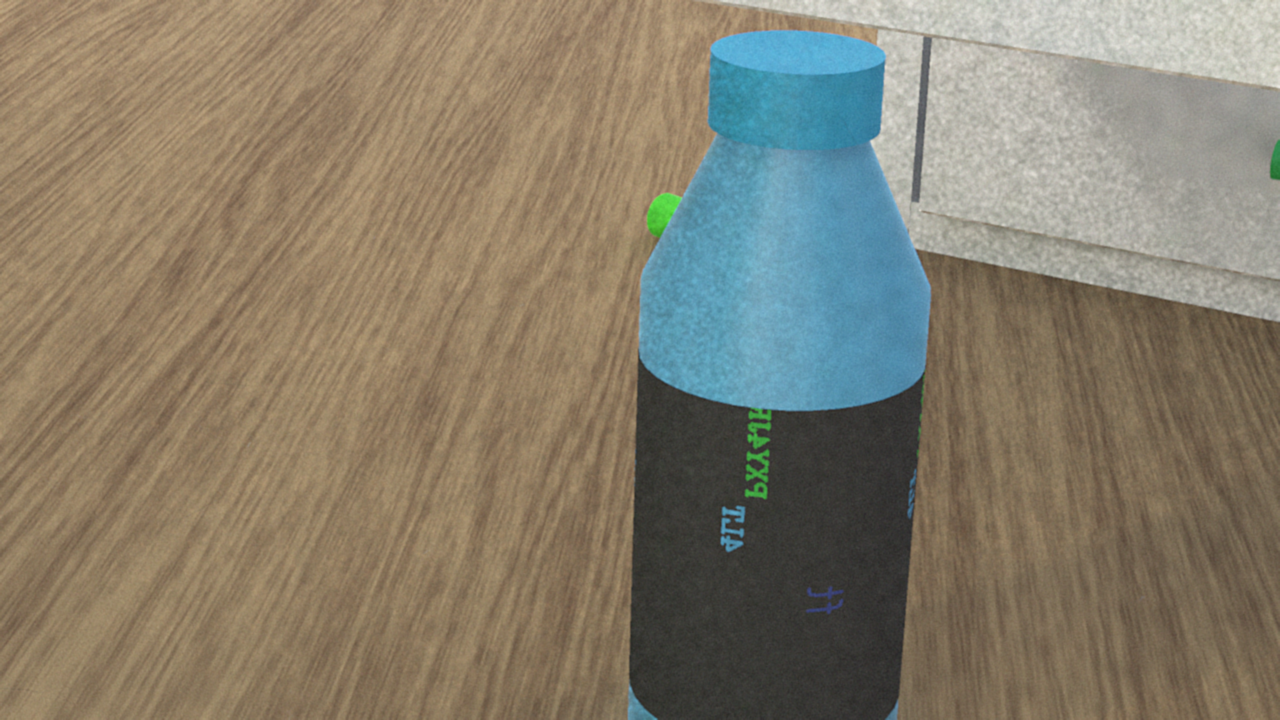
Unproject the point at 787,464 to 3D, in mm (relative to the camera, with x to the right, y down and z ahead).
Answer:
(25, 18, 390)

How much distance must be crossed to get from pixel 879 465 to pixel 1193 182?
0.952 ft

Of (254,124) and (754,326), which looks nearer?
(754,326)

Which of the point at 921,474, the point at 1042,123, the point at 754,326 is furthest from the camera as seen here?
the point at 1042,123

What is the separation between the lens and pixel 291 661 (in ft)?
1.531

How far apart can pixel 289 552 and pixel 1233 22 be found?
233mm

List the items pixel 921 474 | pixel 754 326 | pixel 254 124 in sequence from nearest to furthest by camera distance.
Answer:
pixel 754 326
pixel 921 474
pixel 254 124

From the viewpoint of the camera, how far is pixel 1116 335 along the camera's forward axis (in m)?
0.652

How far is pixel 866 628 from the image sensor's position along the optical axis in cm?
40.9

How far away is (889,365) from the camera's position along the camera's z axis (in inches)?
15.37

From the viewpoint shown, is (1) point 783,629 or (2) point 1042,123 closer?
(1) point 783,629

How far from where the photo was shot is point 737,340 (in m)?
0.384

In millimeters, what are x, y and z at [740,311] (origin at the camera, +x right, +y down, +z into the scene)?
(17, -8, 383)

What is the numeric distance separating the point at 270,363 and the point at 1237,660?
27.1 centimetres

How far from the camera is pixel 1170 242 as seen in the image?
66.2 cm

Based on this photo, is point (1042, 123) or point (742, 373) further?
point (1042, 123)

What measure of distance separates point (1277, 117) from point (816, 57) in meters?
0.290

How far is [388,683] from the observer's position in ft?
1.508

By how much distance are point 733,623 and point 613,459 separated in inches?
6.43

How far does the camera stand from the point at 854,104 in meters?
0.381

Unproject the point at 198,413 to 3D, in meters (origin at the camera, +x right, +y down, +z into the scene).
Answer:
(-0.113, 0.014, 0.583)

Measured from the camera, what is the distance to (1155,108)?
652 millimetres

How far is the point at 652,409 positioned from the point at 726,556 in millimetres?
29
